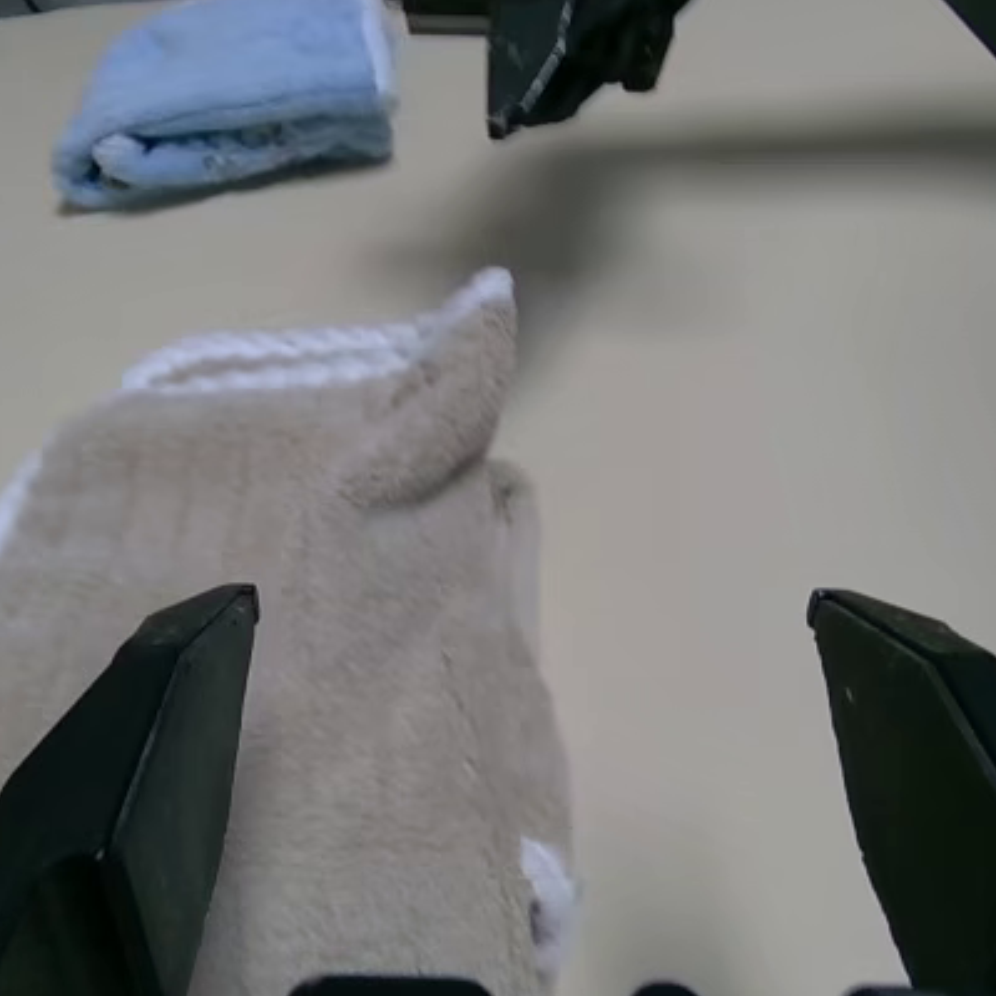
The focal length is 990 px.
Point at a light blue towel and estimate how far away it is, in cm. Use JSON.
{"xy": [250, 83], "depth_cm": 37.7}
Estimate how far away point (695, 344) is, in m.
0.302
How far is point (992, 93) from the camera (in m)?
0.402
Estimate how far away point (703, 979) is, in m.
0.171
